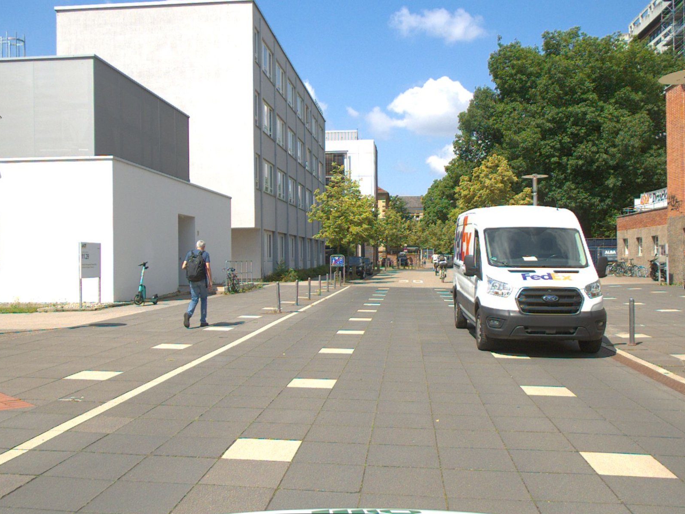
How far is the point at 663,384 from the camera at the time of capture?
8.57m

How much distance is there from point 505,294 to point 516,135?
49240 millimetres

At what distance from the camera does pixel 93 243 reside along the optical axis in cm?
2000

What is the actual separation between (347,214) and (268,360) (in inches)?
1197

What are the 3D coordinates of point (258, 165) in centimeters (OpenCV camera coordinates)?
(-515, -538, 4226)

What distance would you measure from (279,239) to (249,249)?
23.6 feet

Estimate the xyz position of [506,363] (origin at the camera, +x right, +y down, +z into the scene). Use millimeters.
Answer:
(2395, 1484, 10146)

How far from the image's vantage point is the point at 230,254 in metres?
36.1

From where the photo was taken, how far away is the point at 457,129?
6825 centimetres

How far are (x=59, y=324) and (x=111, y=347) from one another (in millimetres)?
4190

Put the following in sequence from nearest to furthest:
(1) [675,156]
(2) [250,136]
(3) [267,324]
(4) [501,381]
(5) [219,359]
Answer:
(4) [501,381], (5) [219,359], (3) [267,324], (1) [675,156], (2) [250,136]

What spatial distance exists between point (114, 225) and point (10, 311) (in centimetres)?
400

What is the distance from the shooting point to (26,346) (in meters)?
11.1

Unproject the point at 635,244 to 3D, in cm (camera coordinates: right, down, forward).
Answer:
(1978, -80, 4711)

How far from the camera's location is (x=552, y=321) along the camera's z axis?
35.5ft

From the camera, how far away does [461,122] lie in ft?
215

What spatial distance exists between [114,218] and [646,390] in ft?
57.0

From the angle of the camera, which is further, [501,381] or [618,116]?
[618,116]

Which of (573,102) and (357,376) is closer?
(357,376)

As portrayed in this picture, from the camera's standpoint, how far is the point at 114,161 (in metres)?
21.7

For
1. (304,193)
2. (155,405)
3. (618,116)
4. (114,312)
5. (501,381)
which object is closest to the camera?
(155,405)

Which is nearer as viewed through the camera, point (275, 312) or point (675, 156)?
point (275, 312)

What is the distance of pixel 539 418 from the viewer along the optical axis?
659 cm
